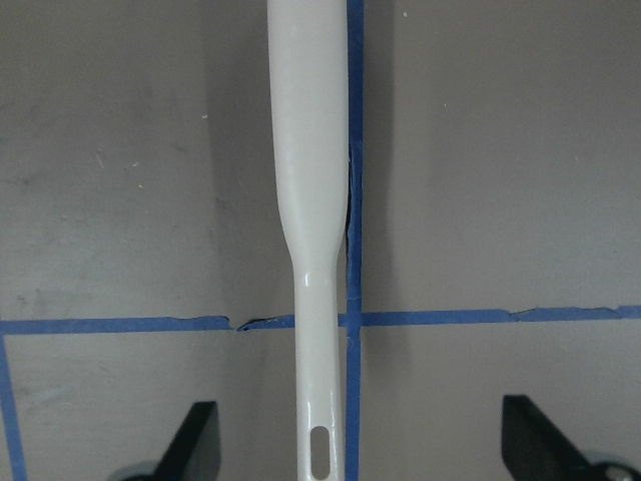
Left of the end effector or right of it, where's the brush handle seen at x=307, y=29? That's left.
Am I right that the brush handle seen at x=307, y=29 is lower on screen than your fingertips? No.
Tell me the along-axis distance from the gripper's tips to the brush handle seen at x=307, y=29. That'd be 3 inches.
